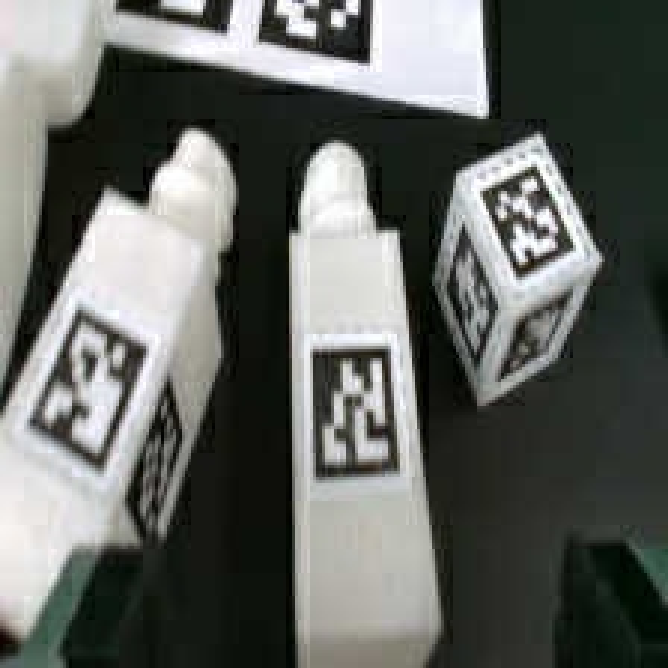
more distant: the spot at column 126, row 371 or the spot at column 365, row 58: The spot at column 365, row 58.
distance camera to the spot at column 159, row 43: 19 cm.
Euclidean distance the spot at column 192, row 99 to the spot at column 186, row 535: 10 cm.
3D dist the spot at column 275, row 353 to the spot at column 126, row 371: 5 cm.
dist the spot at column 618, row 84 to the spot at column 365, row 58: 11 cm.
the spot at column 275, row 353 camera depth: 15 cm.
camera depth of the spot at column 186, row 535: 13 cm.
